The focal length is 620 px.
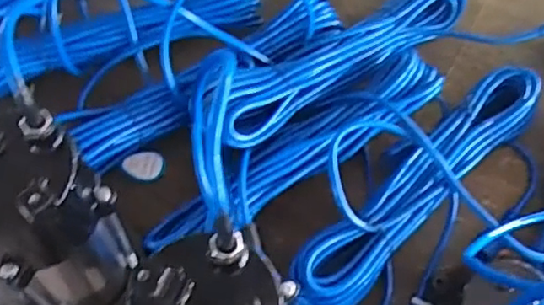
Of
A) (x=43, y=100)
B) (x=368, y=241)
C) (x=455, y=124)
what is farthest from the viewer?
(x=43, y=100)

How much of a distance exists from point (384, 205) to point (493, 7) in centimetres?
34.4

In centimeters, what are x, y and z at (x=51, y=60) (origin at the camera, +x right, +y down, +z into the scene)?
(-24.0, -10.1, 66.7)

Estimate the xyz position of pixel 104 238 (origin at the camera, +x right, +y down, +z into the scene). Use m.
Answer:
(-0.128, 0.066, 0.469)

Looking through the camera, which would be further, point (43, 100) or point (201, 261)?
point (43, 100)

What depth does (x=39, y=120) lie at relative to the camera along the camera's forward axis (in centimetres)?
37.2

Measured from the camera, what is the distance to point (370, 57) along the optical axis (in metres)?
0.671

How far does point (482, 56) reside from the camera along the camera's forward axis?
735 mm

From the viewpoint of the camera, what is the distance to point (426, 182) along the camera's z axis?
0.599m

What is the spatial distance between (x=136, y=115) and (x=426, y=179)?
0.293 metres

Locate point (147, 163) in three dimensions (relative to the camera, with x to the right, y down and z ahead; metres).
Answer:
(-0.131, 0.012, 0.648)

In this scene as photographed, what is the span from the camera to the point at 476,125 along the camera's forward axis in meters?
0.632

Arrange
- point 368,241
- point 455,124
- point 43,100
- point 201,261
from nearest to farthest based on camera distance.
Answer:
point 201,261
point 368,241
point 455,124
point 43,100

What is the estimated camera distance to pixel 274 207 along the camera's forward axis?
2.007 ft

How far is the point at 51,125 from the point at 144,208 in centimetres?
28.3

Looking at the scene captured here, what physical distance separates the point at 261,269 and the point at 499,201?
374 millimetres

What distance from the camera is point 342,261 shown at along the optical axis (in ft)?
1.785

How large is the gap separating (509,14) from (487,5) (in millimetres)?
30

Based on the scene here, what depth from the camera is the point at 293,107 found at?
619 mm

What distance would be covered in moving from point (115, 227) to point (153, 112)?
0.608 feet

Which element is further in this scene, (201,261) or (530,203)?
(530,203)

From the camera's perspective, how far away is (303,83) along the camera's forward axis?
0.634 meters
